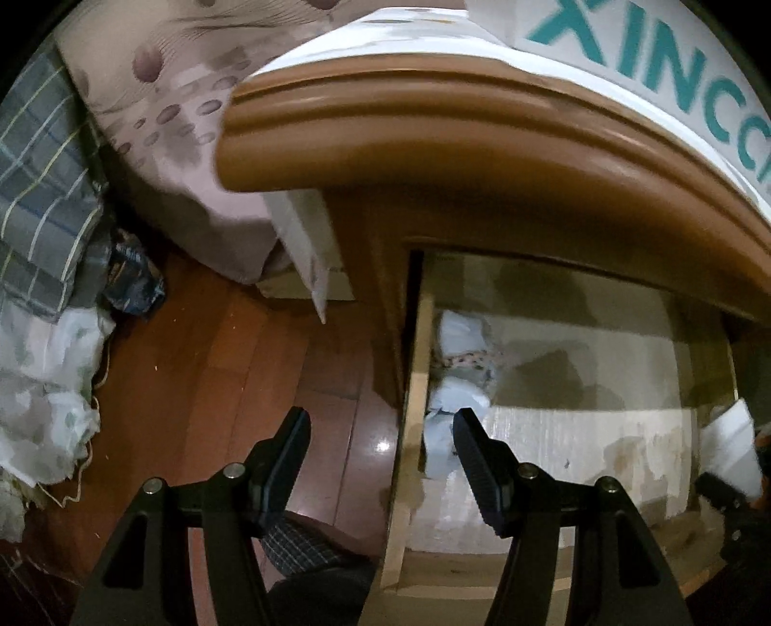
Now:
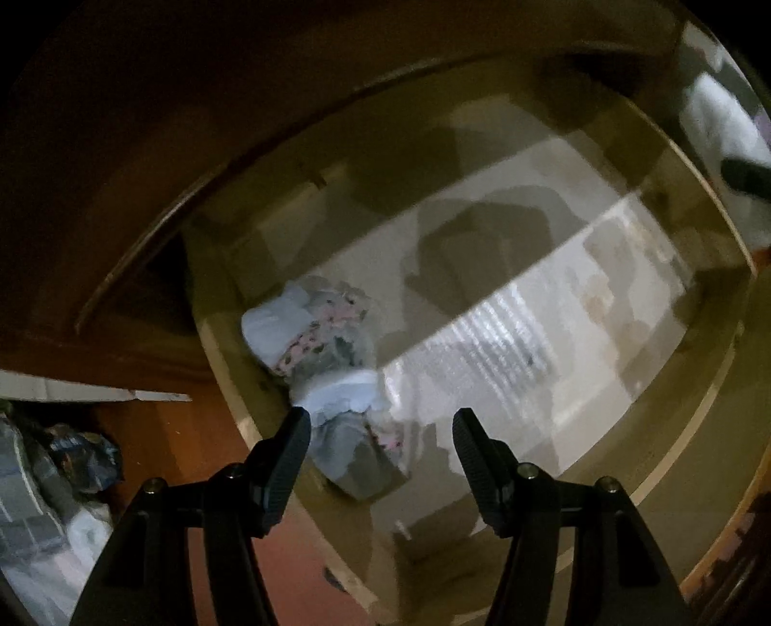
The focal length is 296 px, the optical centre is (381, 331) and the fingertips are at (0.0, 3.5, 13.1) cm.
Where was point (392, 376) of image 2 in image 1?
[491, 415]
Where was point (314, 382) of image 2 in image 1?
[462, 383]
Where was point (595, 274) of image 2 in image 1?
[634, 444]
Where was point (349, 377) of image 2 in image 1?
[477, 396]
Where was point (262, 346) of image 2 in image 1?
[448, 340]
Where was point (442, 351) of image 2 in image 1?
[526, 422]
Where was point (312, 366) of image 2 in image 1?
[466, 374]
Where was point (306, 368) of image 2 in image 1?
[462, 372]
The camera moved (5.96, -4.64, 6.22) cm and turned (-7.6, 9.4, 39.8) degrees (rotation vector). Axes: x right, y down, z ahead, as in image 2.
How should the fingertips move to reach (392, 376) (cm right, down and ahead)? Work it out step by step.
In image 1: (491, 415)
Lens distortion: small
Corrected for the turn = (491, 415) rotated by (7.6, -9.4, -39.8) degrees = (454, 306)
Disparity in y = 306 − 376 = -70 px
Pixels from centre = 306 − 331 = -25 px
Depth = (focal length × move down − pixels from centre × move ahead) ÷ disparity = (296 × (-4.64) − (-25) × 6.22) ÷ (-70) = (-1373.44 − (-155.5)) ÷ (-70) = -1217.94 ÷ (-70) = 17.4 cm
Right of the camera = (x − centre x) × depth ÷ focal length = (392 − 381) × 17.4 ÷ 296 = 0.6 cm
Down from the camera = (y − centre y) × depth ÷ focal length = (376 − 331) × 17.4 ÷ 296 = 2.6 cm
Offset = (right, down, depth) − fingertips = (0.6, 2.6, 17.4) − (0.0, 3.5, 13.1) = (0.6, -0.9, 4.3) cm
Would the fingertips close on that exact spot? no
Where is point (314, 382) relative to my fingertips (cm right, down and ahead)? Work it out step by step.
In image 1: (462, 383)
Lens distortion: small
Corrected for the turn = (462, 383) rotated by (7.6, -9.4, -39.8) degrees = (416, 300)
Disparity in x = 416 − 314 = 102 px
Pixels from centre = 416 − 381 = 35 px
Depth = (focal length × move right − pixels from centre × move ahead) ÷ disparity = (296 × 5.96 − 35 × 6.22) ÷ 102 = (1764.16 − 217.7) ÷ 102 = 1546.46 ÷ 102 = 15.2 cm
Right of the camera = (x − centre x) × depth ÷ focal length = (314 − 381) × 15.2 ÷ 296 = -3.4 cm
Down from the camera = (y − centre y) × depth ÷ focal length = (382 − 331) × 15.2 ÷ 296 = 2.6 cm
Offset = (right, down, depth) − fingertips = (-3.4, 2.6, 15.2) − (0.0, 3.5, 13.1) = (-3.4, -0.9, 2.1) cm
Would the fingertips close on that exact spot? no
